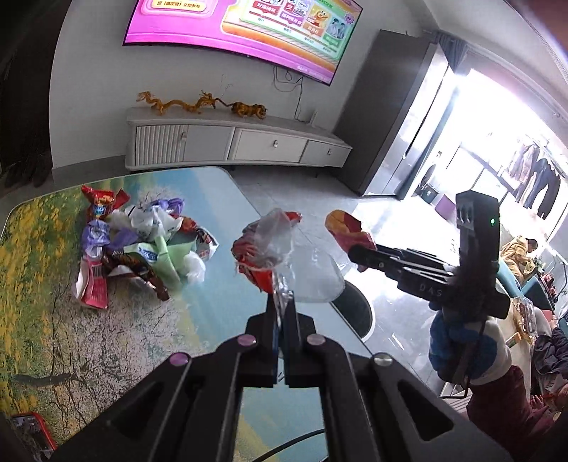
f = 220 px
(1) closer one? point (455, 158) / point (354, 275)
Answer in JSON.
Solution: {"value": "point (354, 275)"}
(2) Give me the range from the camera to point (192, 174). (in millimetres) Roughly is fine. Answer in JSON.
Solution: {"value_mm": 466}
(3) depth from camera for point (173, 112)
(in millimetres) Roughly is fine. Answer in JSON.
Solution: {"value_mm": 964}
